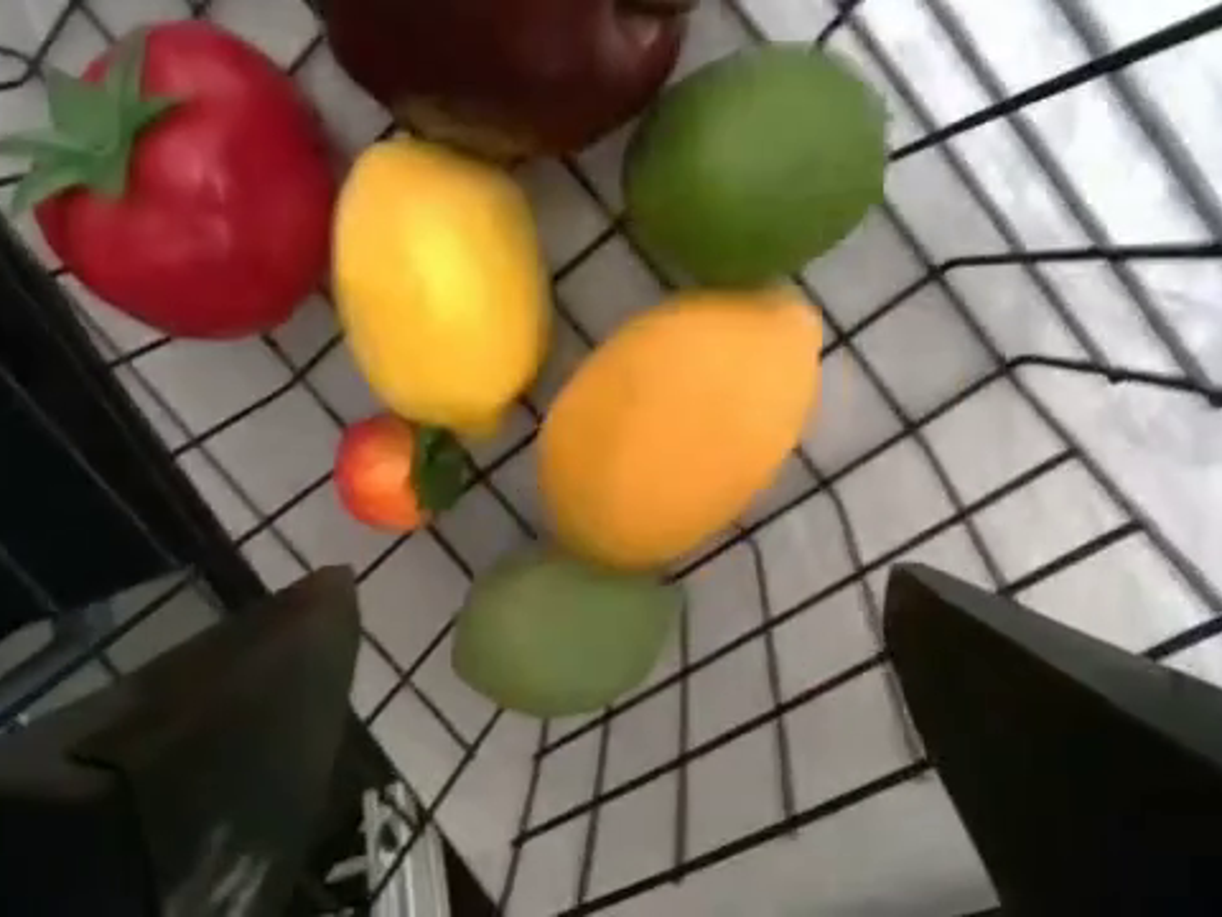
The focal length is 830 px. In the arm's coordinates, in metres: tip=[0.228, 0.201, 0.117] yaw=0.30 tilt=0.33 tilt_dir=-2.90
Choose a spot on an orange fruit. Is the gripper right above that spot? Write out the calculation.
Orange fruit: pixel (678, 421)
Where the gripper would land: (710, 448)
Error right in the picture ≈ -0.007 m
Error up in the picture ≈ 0.005 m
Picture right, in the arm's axes = (cos(yaw), sin(yaw)) = (cos(0.30), sin(0.30)) = (0.955, 0.296)
Picture up, in the arm's axes = (-sin(yaw), cos(yaw)) = (-0.296, 0.955)
Move = error right × picture right + error up × picture up = -0.007 × (0.955, 0.296) + 0.005 × (-0.296, 0.955) = (-0.008, 0.003) m
New position = tip + move = (0.228, 0.201) + (-0.008, 0.003) = (0.220, 0.204) m
Distance to move = √((-0.008)² + 0.003²) = 0.009 m
Lined up (within 0.02 m)? 0.009 < 0.02, so yes
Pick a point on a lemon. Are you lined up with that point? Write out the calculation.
Lemon: pixel (441, 276)
Where the gripper would land: (710, 448)
Error right in the picture ≈ -0.060 m
Error up in the picture ≈ 0.032 m
Picture right, in the arm's axes = (cos(yaw), sin(yaw)) = (cos(0.30), sin(0.30)) = (0.955, 0.296)
Picture up, in the arm's axes = (-sin(yaw), cos(yaw)) = (-0.296, 0.955)
Move = error right × picture right + error up × picture up = -0.060 × (0.955, 0.296) + 0.032 × (-0.296, 0.955) = (-0.067, 0.013) m
New position = tip + move = (0.228, 0.201) + (-0.067, 0.013) = (0.161, 0.214) m
Distance to move = √((-0.067)² + 0.013²) = 0.068 m
Lined up (within 0.02 m)? 0.068 ≥ 0.02, so no
